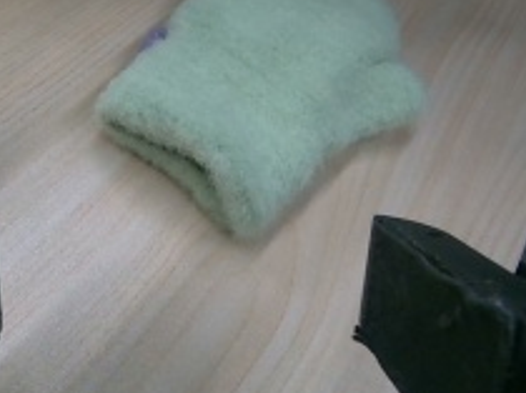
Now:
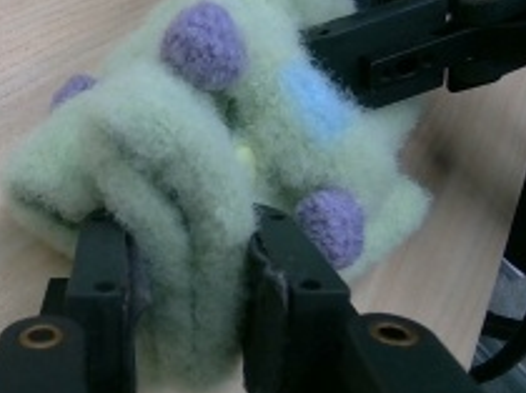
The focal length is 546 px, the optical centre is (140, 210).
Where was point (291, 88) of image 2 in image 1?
moved
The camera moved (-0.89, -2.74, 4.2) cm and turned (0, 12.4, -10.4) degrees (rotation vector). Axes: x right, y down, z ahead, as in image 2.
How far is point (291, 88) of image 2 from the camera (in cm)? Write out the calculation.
In image 1: it moved, so can't triangulate
Depth ≈ 10.6 cm
